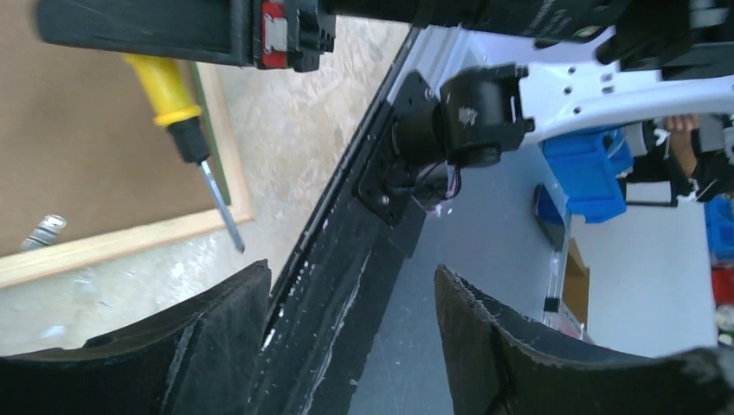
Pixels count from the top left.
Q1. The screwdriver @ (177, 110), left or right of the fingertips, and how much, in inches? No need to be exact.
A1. Left: 3 inches

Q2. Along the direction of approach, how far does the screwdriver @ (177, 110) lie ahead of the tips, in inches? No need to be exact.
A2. Roughly 2 inches

